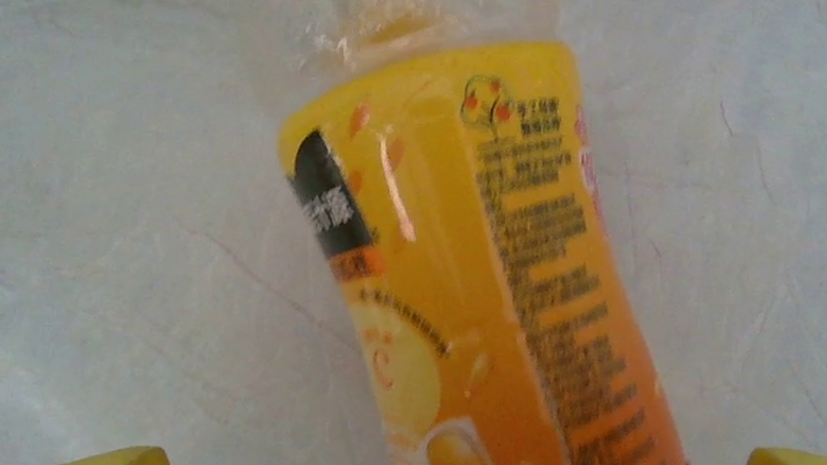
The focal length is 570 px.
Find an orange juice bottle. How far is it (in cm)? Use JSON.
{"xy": [413, 68], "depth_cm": 8.9}
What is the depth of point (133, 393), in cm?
14.9
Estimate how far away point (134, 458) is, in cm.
8.4
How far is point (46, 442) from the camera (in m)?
0.149
